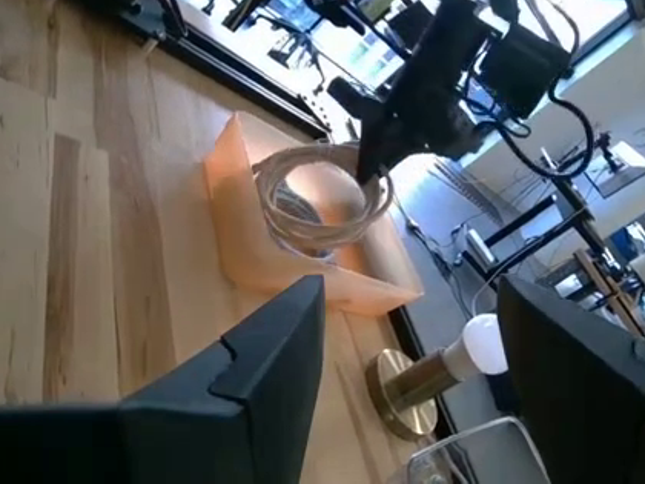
(1) Relative to the gripper, how far over to the left or right is the orange bin seen at (264, 268), in inches?
Solution: Left by 4.5 in
(2) Report the distance the orange bin seen at (264, 268) lies ahead of the fingertips along the gripper's heading. Use inches.
Solution: Approx. 12.9 in
